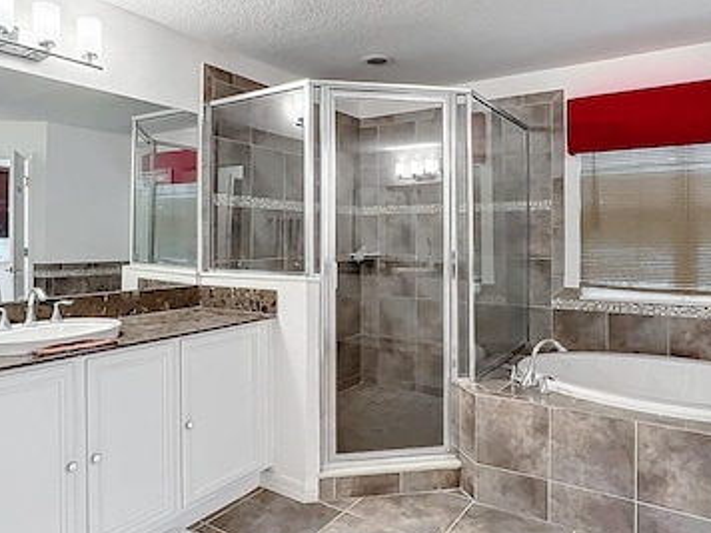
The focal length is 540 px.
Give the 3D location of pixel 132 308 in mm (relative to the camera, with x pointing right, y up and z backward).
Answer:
(-1117, -204, -2623)

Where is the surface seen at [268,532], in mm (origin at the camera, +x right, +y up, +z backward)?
(-379, -1123, -2333)

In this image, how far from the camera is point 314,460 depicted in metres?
2.63

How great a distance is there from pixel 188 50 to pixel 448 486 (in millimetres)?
2621

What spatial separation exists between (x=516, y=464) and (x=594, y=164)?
1944mm

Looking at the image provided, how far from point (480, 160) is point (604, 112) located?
0.91 meters

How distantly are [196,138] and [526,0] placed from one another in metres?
1.79

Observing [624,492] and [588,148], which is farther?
[588,148]

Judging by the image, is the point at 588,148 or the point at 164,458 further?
the point at 588,148

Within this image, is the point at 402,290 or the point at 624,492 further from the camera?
the point at 402,290

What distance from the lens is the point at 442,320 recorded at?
2932 millimetres

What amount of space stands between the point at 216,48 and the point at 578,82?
225cm

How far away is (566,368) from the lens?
131 inches

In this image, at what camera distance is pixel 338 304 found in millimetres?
2773

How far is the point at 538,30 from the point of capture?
9.36ft

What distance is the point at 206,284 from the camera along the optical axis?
290 centimetres

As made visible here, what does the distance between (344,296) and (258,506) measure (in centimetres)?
108

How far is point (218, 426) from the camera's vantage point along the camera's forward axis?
2.43 metres

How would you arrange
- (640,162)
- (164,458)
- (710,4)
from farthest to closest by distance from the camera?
(640,162)
(710,4)
(164,458)

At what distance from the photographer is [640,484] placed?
7.55 ft

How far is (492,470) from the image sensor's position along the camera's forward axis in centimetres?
259

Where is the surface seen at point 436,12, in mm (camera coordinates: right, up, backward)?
(386, 1240, -2585)

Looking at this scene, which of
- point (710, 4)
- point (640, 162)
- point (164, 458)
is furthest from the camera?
point (640, 162)
